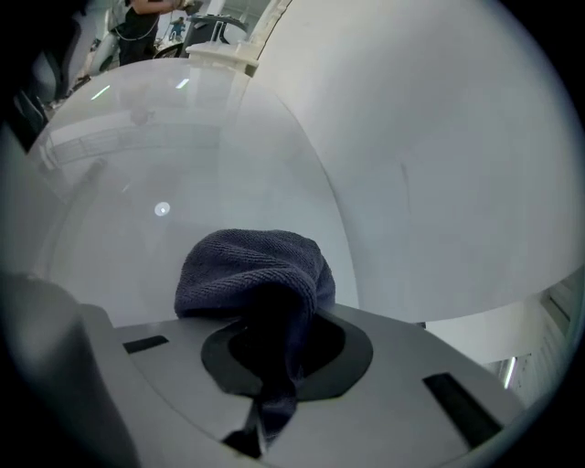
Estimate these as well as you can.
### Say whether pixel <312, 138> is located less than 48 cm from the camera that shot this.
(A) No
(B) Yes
(B)

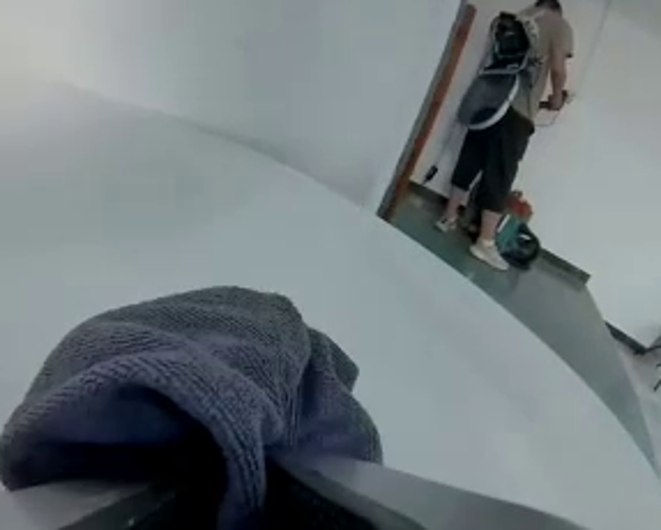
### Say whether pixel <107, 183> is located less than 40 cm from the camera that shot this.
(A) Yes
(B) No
(A)

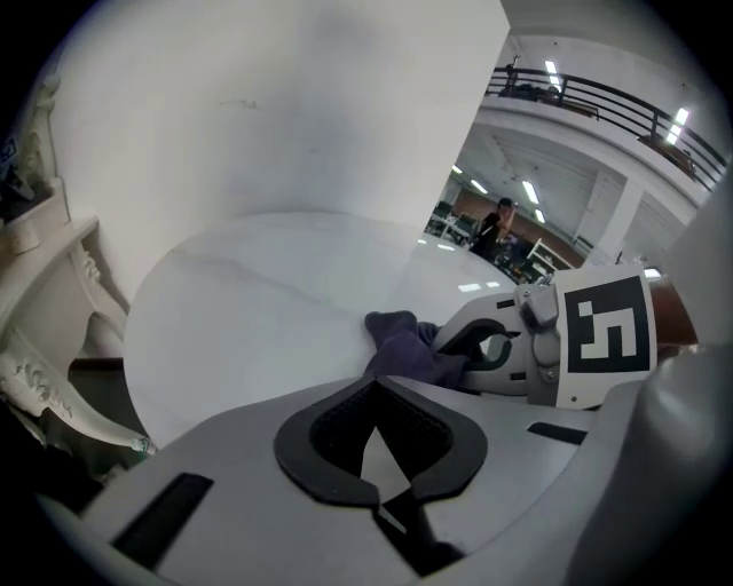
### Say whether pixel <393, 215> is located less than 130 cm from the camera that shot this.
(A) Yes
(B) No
(A)

